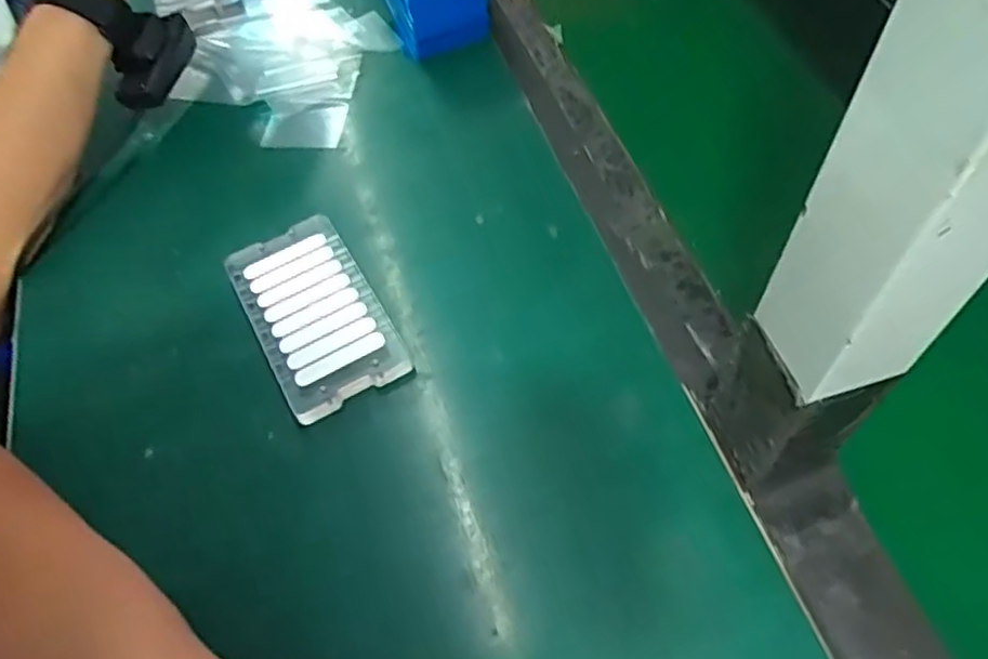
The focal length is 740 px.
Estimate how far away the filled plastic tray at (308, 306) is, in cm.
41.6
